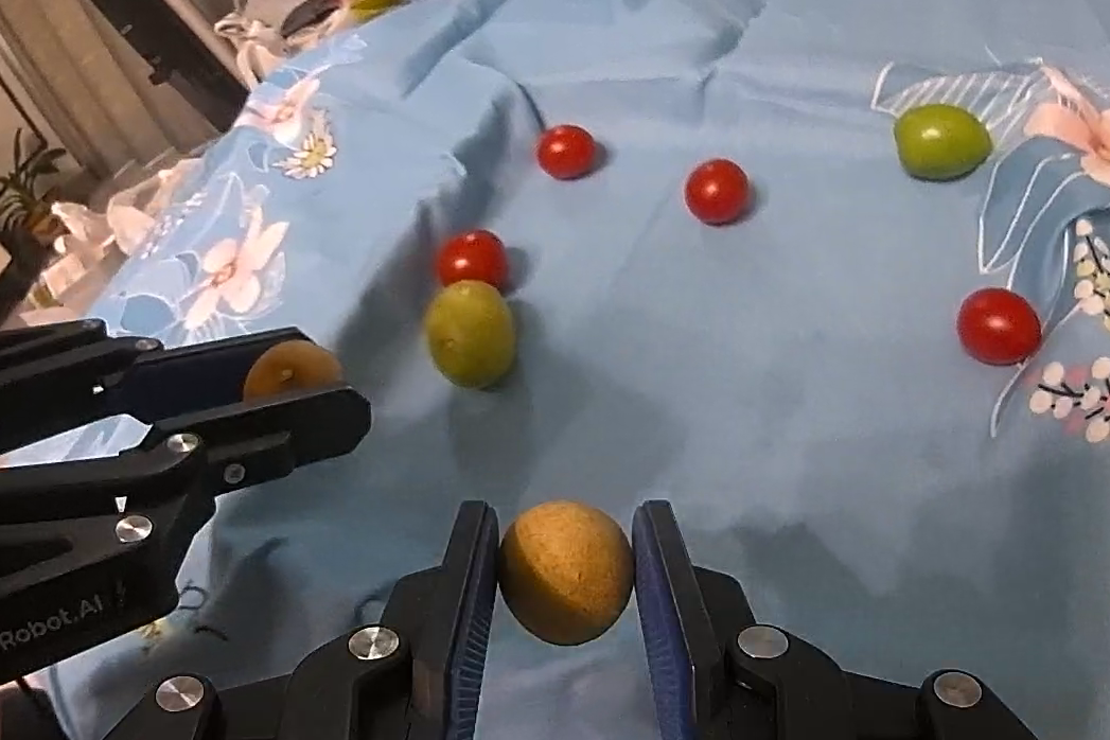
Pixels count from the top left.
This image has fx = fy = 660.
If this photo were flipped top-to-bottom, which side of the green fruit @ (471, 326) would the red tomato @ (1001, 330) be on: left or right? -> right
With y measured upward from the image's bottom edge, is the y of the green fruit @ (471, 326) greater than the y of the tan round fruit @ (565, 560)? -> yes
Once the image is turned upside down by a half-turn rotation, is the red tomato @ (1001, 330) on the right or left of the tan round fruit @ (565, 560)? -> left
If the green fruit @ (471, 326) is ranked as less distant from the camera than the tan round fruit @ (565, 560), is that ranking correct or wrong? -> wrong
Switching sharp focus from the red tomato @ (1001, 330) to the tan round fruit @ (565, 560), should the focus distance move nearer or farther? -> nearer
